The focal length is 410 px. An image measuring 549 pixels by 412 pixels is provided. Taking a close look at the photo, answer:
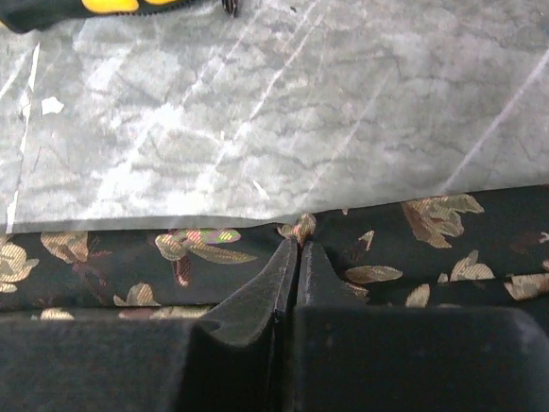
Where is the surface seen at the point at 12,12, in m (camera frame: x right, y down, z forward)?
(-0.087, -0.065, 0.146)

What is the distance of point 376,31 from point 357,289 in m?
0.096

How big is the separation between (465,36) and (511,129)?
0.038 m

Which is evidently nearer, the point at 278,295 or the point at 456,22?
the point at 278,295

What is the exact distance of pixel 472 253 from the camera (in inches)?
5.63

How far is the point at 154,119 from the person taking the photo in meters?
0.161

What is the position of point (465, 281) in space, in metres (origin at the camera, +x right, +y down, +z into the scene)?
(0.072, 0.028, 0.148)

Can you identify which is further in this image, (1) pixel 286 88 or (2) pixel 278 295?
(1) pixel 286 88

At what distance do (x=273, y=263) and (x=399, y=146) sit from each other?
6.8 cm

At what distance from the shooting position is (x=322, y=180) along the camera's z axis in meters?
0.155

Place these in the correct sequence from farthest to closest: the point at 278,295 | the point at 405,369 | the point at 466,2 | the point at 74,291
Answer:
1. the point at 74,291
2. the point at 466,2
3. the point at 278,295
4. the point at 405,369

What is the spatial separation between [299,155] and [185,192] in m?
0.046

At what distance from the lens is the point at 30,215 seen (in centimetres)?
17.3

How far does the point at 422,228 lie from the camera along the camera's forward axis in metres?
0.145

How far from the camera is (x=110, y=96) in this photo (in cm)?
16.2

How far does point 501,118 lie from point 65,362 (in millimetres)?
154

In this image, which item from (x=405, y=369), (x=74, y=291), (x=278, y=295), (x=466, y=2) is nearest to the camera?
(x=405, y=369)

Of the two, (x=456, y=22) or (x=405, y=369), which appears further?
(x=456, y=22)

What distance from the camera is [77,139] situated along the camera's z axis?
0.166m

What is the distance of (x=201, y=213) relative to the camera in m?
0.163

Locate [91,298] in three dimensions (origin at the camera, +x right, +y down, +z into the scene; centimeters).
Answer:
(-7.0, 3.6, 16.7)

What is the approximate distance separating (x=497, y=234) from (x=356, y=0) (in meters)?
0.099

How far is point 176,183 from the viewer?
16.3 centimetres
